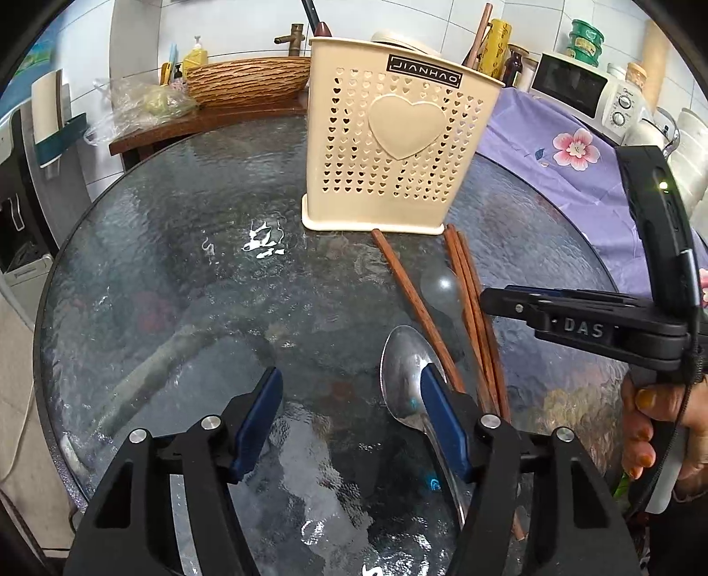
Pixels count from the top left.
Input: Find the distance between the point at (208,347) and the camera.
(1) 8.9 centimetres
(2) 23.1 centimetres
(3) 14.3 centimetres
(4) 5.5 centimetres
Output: 3
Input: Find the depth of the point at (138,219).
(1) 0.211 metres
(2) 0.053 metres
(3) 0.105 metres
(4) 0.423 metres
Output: 1
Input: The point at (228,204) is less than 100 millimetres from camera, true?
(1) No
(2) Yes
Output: 1
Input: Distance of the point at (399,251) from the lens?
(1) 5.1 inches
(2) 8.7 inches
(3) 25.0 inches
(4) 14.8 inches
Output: 2
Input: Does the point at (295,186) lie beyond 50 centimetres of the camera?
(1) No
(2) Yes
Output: 1
